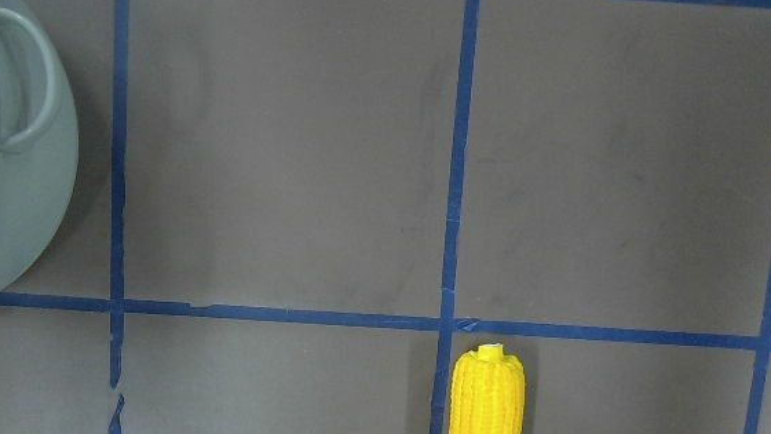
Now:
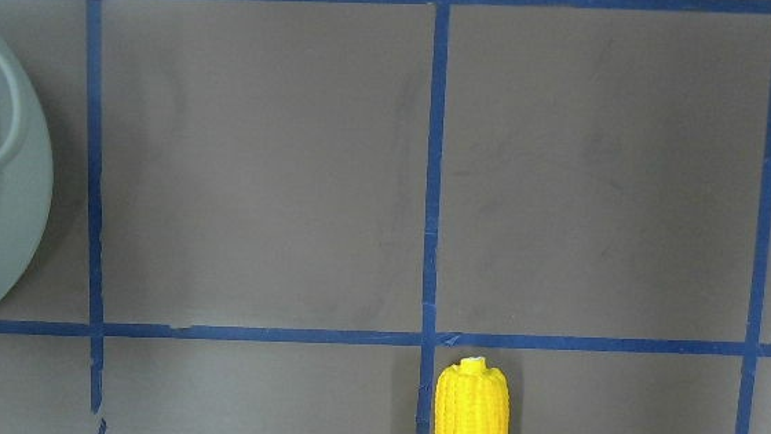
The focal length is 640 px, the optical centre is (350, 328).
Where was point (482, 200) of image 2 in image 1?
[505, 188]
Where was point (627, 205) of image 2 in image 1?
[648, 198]
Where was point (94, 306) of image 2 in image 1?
[115, 282]
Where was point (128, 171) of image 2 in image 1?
[153, 148]
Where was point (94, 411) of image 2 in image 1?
[112, 386]
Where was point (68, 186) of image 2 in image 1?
[92, 162]
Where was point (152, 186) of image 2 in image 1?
[176, 164]
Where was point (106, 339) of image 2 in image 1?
[126, 315]
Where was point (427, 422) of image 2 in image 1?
[442, 406]
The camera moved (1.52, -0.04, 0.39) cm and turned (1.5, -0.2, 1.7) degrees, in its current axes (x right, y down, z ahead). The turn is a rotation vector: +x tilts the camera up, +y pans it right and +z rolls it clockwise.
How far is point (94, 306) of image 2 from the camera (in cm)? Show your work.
Same point in image 1: (115, 282)
Lens distortion: small
Without the rotation = (115, 282) rotated by (-1.5, 0.2, -1.7) degrees = (117, 306)
Shift in x = 117 - 94 = 23 px
Pixels from centre = 117 - 350 = -233 px
Depth = (focal length * move right - pixels from centre * move ahead) / shift = (640 * 1.52 - (-233) * 0.39) / 23 = (972.8 - (-90.87)) / 23 = 1063.67 / 23 = 46.2 cm
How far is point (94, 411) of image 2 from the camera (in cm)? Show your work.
Same point in image 1: (112, 386)
Lens distortion: small
Without the rotation = (112, 386) rotated by (-1.5, 0.2, -1.7) degrees = (116, 410)
Shift in x = 116 - 94 = 22 px
Pixels from centre = 116 - 350 = -234 px
Depth = (focal length * move right - pixels from centre * move ahead) / shift = (640 * 1.52 - (-234) * 0.39) / 22 = (972.8 - (-91.26)) / 22 = 1064.06 / 22 = 48.4 cm
